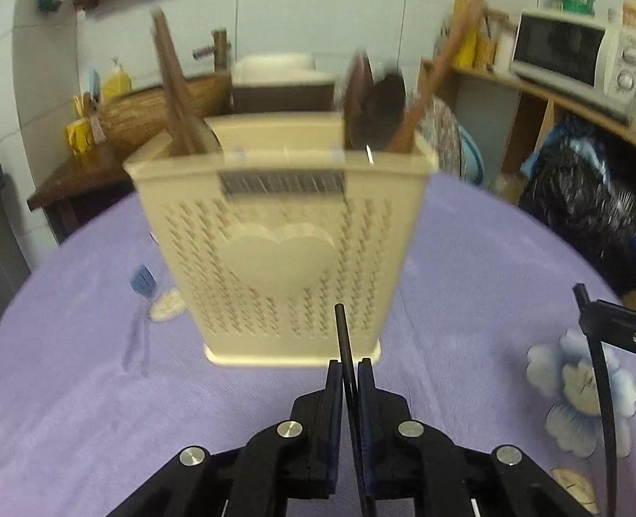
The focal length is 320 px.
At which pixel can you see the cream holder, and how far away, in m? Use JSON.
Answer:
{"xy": [278, 252], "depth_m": 0.156}

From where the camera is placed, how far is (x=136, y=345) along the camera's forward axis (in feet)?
0.75

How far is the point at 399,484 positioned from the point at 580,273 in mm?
402

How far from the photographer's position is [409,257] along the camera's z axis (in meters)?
0.32

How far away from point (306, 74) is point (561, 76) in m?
0.66

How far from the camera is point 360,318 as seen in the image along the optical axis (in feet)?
0.64

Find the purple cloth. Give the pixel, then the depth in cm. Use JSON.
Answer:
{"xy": [478, 272], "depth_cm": 30.0}

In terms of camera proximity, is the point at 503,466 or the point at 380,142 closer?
the point at 503,466

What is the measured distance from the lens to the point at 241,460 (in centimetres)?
6.4

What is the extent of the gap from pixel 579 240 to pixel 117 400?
0.79m

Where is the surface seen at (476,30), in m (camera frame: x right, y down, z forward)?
(0.506, -0.805, 0.770)

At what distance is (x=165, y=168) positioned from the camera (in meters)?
0.12

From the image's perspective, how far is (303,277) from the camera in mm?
167

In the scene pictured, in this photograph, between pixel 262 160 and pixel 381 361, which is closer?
pixel 262 160

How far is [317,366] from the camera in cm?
22.0

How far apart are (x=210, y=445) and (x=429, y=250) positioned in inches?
11.02

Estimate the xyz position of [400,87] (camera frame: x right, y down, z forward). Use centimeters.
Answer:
(4.2, -9.4, 14.9)

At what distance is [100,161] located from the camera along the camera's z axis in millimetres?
645

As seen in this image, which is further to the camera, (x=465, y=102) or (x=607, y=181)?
(x=465, y=102)
